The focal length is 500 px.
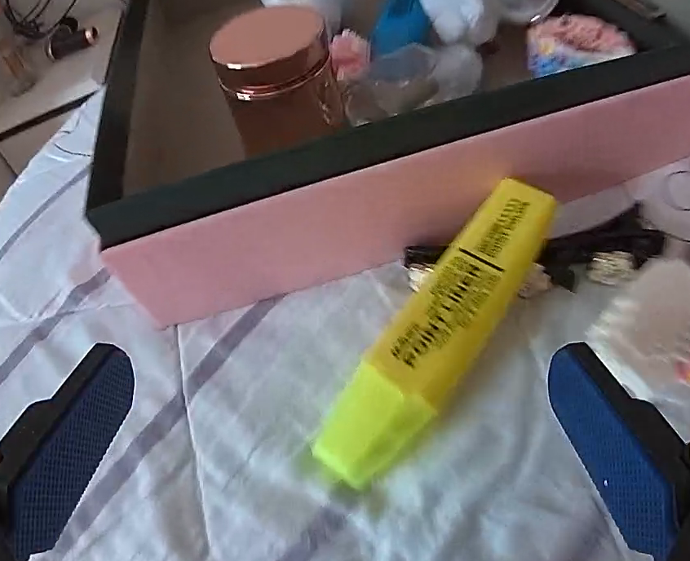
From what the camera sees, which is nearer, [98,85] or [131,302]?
[131,302]

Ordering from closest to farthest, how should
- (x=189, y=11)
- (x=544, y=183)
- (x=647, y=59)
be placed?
(x=647, y=59) < (x=544, y=183) < (x=189, y=11)

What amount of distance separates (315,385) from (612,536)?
100mm

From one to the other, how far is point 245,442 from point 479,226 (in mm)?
96

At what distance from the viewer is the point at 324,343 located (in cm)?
16.0

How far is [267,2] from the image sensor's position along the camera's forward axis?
226 mm

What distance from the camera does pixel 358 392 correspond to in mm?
133

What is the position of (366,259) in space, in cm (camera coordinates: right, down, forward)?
(0.7, -0.7, 16.9)

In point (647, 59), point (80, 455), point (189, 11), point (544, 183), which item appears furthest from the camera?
point (189, 11)

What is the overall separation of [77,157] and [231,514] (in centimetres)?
20.0

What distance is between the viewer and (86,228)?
20.4cm

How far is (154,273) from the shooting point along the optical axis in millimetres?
148

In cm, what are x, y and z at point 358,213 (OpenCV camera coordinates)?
(0.4, -2.0, 15.0)

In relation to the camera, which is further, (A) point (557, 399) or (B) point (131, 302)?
(B) point (131, 302)

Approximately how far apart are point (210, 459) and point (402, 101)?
0.15m

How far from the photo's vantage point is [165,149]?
0.21 m

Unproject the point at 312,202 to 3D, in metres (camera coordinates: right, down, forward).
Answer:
(-0.009, -0.022, 0.141)

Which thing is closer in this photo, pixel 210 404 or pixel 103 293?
pixel 210 404

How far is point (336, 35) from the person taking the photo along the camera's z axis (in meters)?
0.24

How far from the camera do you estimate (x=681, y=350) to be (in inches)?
4.67

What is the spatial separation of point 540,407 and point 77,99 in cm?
96.9

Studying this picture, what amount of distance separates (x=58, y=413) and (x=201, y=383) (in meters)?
0.08

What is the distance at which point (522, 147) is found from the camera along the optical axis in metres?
0.14
